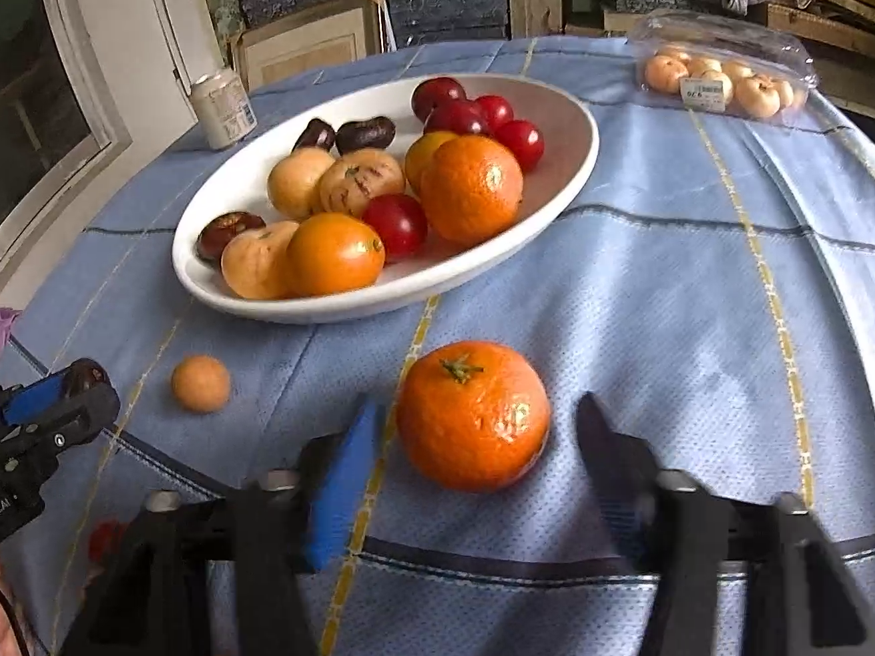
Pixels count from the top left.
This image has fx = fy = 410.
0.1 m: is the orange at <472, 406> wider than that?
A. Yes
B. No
B
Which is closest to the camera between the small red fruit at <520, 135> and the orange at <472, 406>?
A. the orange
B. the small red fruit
A
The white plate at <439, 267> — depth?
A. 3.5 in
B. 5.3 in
B
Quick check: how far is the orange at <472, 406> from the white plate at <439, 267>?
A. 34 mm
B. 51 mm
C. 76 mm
B
